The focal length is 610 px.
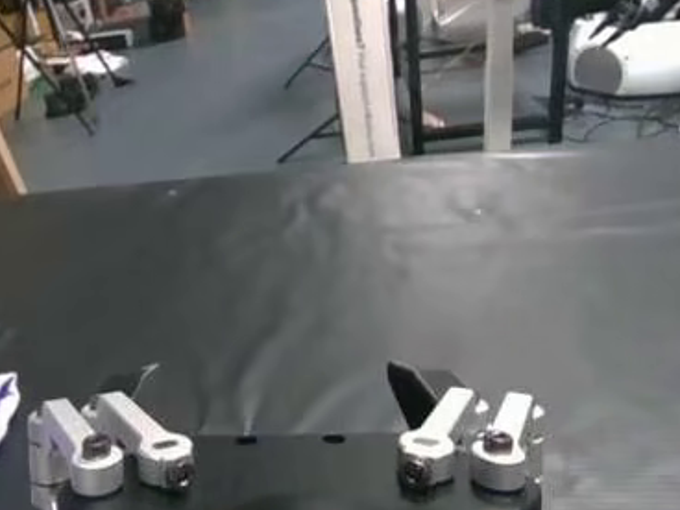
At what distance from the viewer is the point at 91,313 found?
498 mm

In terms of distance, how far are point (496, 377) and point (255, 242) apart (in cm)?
26.1

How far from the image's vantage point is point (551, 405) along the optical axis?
37.5 cm

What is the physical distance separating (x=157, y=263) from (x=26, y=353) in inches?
5.73

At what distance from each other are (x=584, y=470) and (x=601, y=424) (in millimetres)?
35

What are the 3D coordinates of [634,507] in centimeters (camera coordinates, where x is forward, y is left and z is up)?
(31.7, -13.8, -12.0)

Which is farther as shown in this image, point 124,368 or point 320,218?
point 320,218

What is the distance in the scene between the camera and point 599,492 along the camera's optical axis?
0.324 meters

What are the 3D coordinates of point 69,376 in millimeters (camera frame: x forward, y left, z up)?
(430, 201, -90)

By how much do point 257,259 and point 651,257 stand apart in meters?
0.308

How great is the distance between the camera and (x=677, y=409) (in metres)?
0.365

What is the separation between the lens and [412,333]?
44.0cm

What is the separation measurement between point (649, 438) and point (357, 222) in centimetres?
30.4

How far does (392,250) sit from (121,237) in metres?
0.281

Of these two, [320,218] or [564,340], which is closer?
[564,340]

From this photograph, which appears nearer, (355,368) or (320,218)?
(355,368)

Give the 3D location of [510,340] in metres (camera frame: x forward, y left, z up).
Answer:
(0.426, -0.111, -0.056)

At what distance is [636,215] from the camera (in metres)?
0.540

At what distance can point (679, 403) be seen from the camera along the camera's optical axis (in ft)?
1.211

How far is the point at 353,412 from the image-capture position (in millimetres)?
381

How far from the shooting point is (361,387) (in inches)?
15.72
